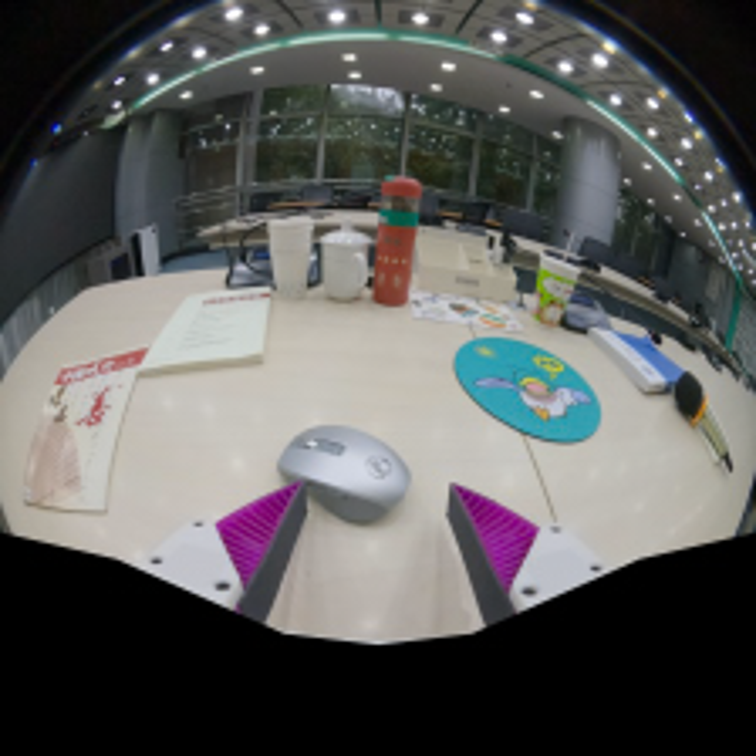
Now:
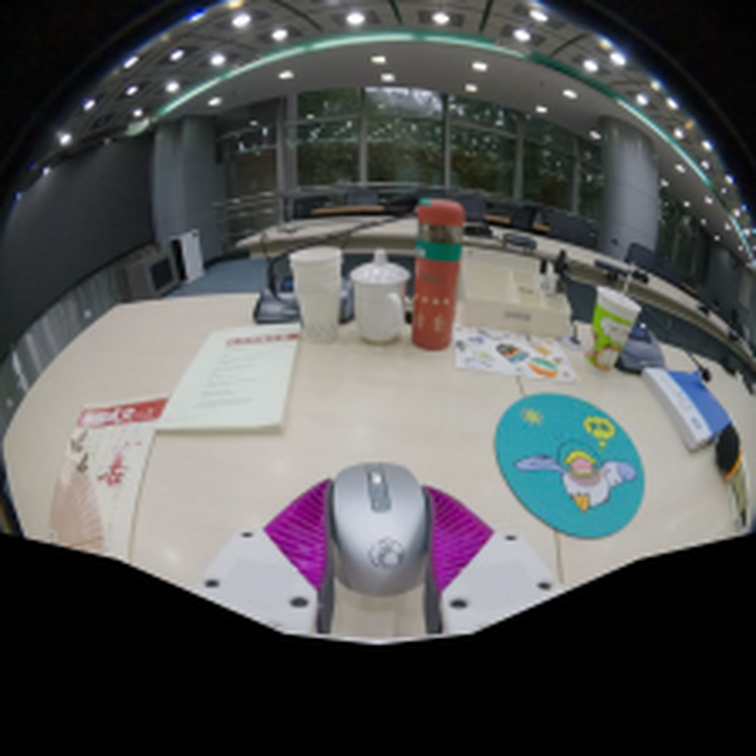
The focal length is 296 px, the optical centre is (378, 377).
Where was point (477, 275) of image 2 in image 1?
[430, 246]
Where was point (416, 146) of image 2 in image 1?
[373, 144]
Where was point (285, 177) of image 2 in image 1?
[243, 172]
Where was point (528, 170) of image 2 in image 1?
[483, 168]
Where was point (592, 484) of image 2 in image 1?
[549, 401]
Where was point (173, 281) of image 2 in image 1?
[131, 277]
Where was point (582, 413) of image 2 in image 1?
[531, 352]
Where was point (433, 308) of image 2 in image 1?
[393, 267]
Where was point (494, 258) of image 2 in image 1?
[446, 234]
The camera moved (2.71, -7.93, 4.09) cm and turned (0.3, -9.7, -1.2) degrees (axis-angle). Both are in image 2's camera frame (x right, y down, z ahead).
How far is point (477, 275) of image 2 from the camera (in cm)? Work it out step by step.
Match in image 1: (430, 246)
Lens distortion: too large to triangulate
Estimated depth ≈ 54.3 cm
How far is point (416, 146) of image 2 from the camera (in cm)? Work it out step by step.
Match in image 1: (373, 144)
Lens distortion: too large to triangulate
Estimated depth ≈ 375.1 cm
